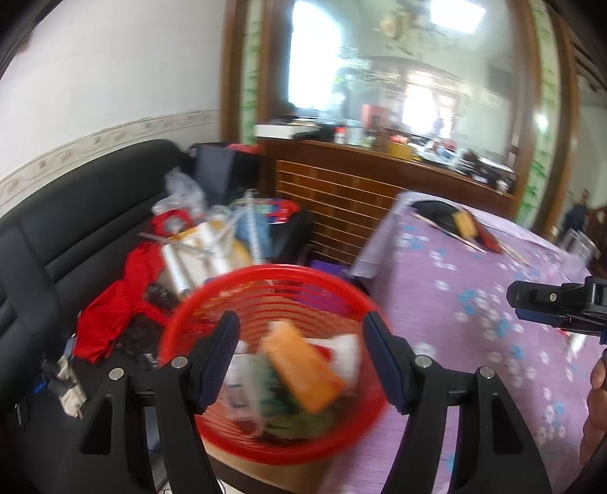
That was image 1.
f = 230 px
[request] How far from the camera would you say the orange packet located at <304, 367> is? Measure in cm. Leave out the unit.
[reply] 22
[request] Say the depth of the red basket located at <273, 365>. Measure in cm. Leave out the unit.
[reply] 23
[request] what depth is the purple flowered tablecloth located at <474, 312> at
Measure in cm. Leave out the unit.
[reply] 27
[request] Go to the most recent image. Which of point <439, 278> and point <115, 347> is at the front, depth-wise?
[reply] point <439, 278>
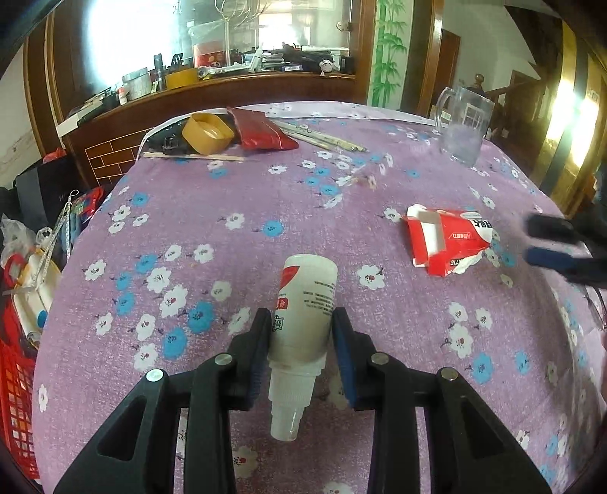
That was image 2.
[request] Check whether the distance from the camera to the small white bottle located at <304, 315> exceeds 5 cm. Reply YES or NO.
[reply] YES
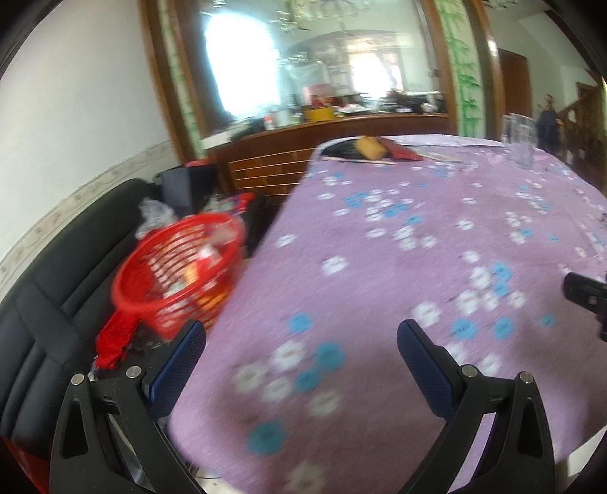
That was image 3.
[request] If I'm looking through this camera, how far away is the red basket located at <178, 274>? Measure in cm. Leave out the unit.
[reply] 36
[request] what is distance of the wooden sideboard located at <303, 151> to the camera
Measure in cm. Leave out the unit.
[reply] 95
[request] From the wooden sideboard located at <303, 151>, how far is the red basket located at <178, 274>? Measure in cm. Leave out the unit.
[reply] 79
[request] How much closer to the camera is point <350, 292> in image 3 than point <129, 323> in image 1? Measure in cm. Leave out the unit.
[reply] 33
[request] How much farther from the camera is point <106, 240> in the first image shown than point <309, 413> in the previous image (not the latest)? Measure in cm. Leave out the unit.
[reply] 52
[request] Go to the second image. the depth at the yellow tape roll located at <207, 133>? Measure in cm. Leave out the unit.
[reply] 27
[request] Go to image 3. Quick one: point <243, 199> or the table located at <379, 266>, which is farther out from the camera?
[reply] point <243, 199>
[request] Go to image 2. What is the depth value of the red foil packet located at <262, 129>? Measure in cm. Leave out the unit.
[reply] 31
